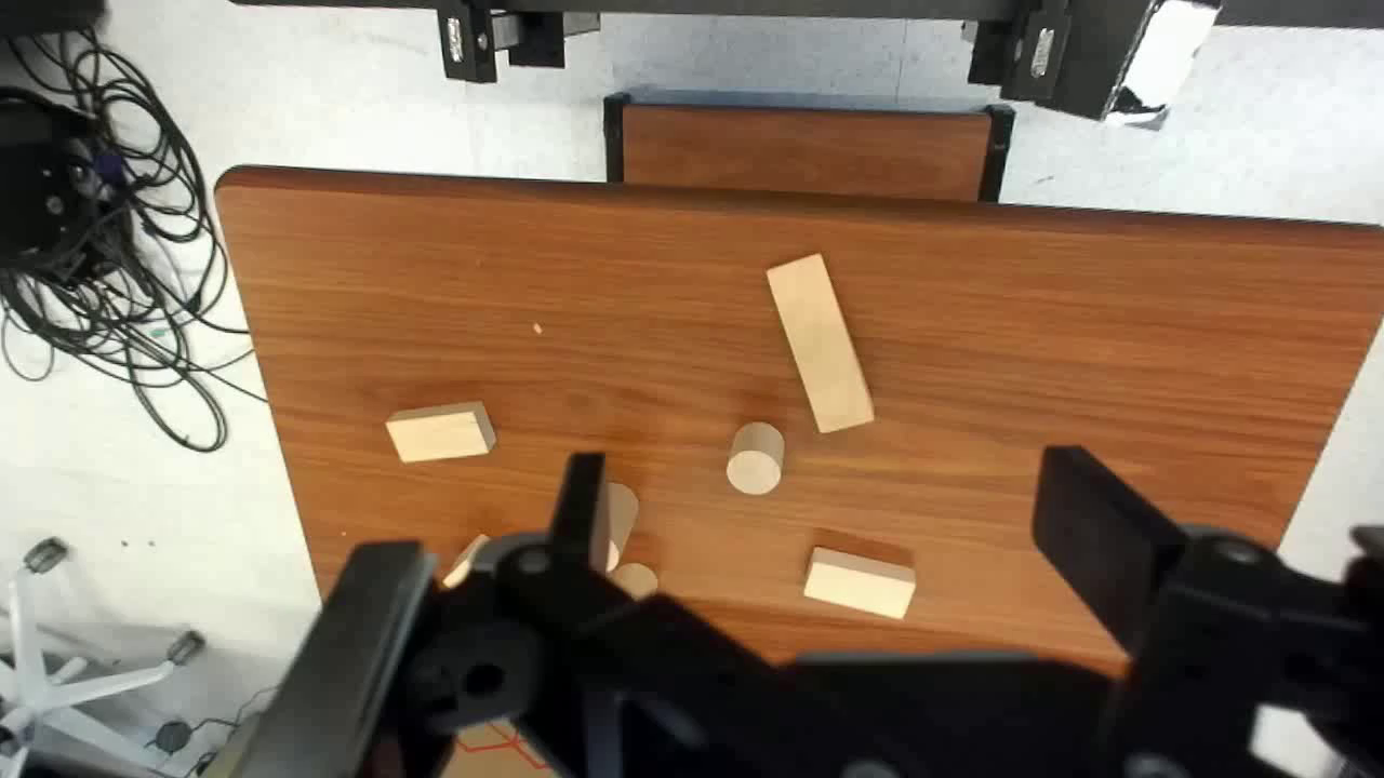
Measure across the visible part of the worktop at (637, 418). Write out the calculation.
True size ≈ 59.9 cm
Edge pixels: (270, 399), (1318, 454)
Size in pixels = √((1318 − 270)² + (454 − 399)²) = 1049 px
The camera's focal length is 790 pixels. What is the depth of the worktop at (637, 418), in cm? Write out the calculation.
Distance = focal length × true size / size in pixels = 790 × 59.9 / 1049 = 45.1 cm
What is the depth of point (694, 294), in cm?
42.1
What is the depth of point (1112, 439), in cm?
41.5
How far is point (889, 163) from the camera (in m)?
0.96
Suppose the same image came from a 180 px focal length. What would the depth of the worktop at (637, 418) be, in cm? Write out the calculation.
Distance = focal length × true size / size in pixels = 180 × 59.9 / 1049 = 10.3 cm
